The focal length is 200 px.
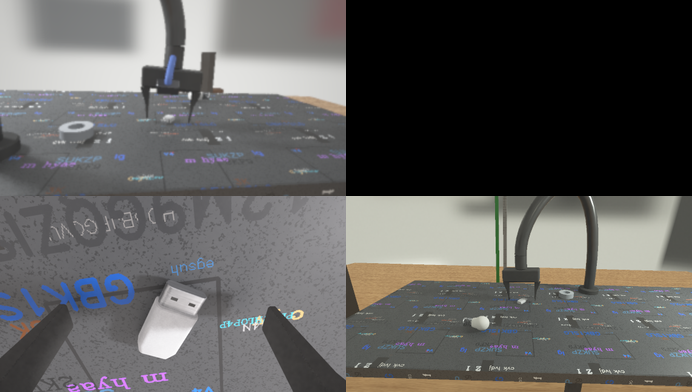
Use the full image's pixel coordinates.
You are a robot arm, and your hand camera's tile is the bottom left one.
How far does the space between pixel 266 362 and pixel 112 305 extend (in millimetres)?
109

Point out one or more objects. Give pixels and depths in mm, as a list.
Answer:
- plug (170, 320): 100 mm

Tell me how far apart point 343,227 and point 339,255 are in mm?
14

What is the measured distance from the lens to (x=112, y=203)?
0.267ft

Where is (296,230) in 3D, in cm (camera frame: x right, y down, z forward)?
(5.5, -2.8, 9.0)

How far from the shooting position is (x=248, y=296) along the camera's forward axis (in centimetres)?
10.9

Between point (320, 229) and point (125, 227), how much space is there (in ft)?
0.282

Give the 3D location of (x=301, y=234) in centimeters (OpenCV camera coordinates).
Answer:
(5.8, -2.7, 9.1)

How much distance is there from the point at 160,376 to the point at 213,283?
0.266ft

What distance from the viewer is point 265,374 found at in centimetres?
14.6

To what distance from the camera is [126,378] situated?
0.467ft

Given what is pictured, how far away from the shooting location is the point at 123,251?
3.63 inches

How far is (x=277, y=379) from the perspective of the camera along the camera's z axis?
150mm

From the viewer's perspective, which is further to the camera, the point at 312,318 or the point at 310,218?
the point at 312,318

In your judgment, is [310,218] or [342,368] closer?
[310,218]

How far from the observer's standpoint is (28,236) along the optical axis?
0.285 feet

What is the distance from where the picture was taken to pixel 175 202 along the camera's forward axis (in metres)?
0.082

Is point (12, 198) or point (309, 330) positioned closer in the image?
point (12, 198)
